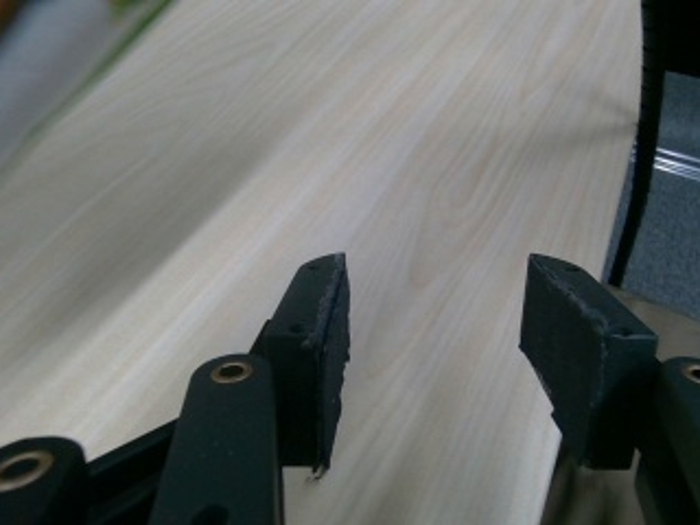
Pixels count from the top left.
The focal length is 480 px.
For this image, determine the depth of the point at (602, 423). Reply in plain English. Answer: Judging by eye, the point at (602, 423) is 0.072m from the camera.
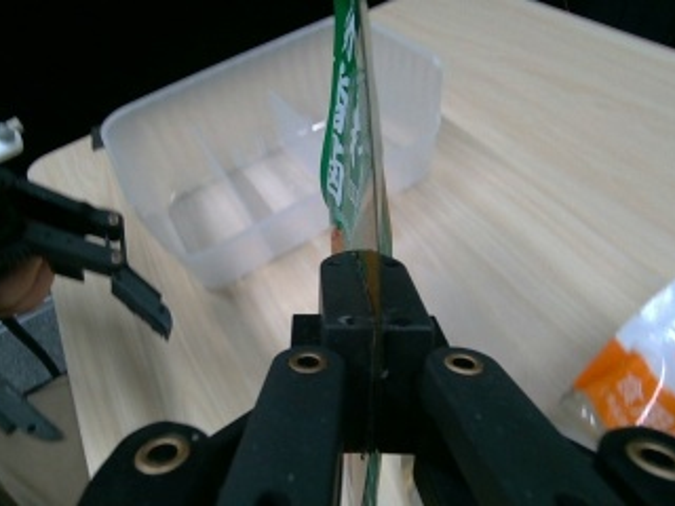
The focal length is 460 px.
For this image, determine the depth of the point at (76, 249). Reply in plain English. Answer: Judging by eye, the point at (76, 249) is 0.220m from the camera.
